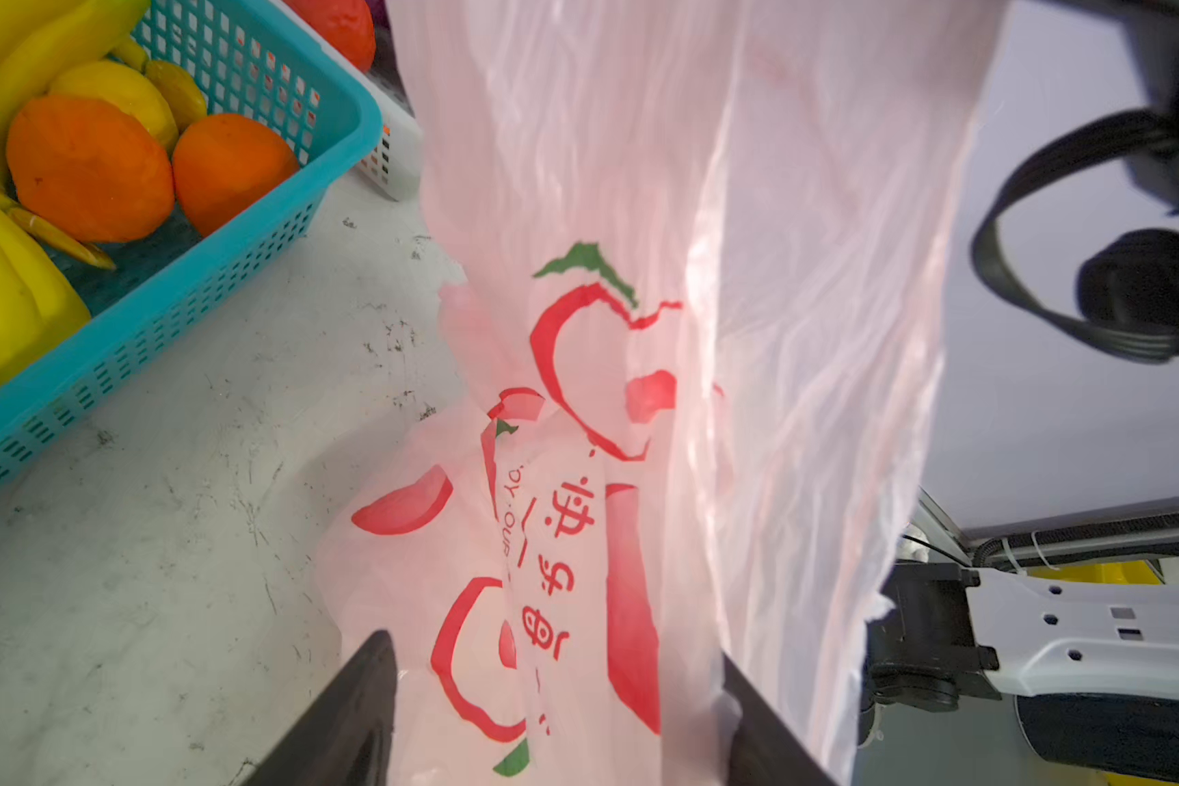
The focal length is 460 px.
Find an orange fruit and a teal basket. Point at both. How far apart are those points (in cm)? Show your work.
Orange fruit: at (230, 157), depth ≈ 27.3 cm
Teal basket: at (253, 61), depth ≈ 29.1 cm
Offset across the image ≈ 6.6 cm
Depth offset = 29.1 - 27.3 = 1.8 cm
Distance = sqrt(offset across the image^2 + depth offset^2) = sqrt(6.6^2 + 1.8^2) = 6.8 cm
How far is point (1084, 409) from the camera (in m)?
0.48
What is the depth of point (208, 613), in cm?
24.9
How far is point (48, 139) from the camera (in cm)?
23.0
